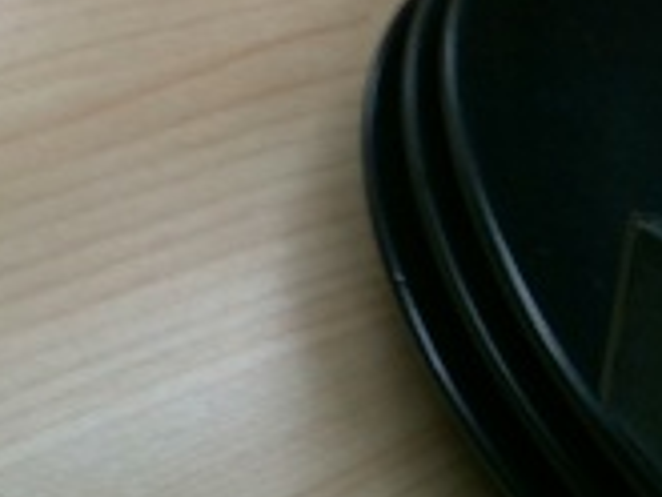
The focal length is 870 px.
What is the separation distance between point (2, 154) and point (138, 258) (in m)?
0.04

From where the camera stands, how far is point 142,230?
7.04 inches

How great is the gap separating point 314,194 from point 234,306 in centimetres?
3.6

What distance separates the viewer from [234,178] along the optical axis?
194mm

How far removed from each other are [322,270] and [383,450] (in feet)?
0.13

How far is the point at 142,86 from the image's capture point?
200 millimetres

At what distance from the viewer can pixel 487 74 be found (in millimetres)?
178

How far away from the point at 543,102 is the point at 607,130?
0.02 meters

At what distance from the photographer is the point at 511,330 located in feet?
0.49

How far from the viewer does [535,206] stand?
0.17 metres

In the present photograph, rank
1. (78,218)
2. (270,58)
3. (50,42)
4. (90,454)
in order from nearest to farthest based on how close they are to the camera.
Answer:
(90,454) < (78,218) < (50,42) < (270,58)

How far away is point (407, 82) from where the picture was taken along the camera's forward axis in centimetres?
17.3

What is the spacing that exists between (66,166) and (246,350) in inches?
2.20

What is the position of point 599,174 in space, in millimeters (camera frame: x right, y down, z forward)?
(55, -16, 195)

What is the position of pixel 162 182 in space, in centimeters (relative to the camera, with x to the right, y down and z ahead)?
(-3.7, -1.4, 18.7)

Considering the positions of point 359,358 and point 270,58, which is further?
point 270,58

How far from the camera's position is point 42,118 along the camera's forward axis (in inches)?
7.30

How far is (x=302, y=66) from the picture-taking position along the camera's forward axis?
0.22 metres

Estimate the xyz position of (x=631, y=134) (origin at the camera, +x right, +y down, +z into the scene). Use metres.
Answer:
(0.065, -0.026, 0.206)

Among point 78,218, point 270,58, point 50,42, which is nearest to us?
point 78,218

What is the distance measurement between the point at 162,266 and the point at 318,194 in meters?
0.04

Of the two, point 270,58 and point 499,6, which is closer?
point 499,6

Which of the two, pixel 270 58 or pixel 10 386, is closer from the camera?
pixel 10 386
